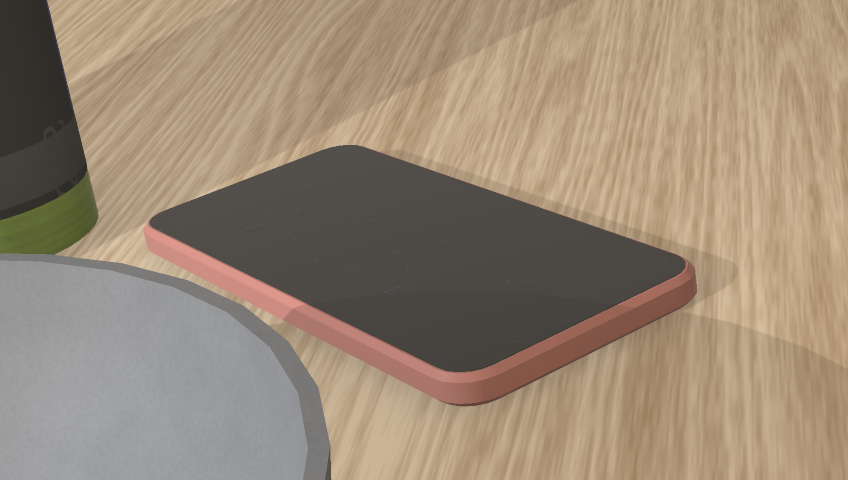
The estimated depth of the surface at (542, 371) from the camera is 377 mm.
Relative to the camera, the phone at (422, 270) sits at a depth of 421 mm.
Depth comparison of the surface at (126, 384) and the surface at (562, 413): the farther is the surface at (562, 413).
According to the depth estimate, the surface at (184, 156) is 551 mm from the camera.
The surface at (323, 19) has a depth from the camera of 675 mm.
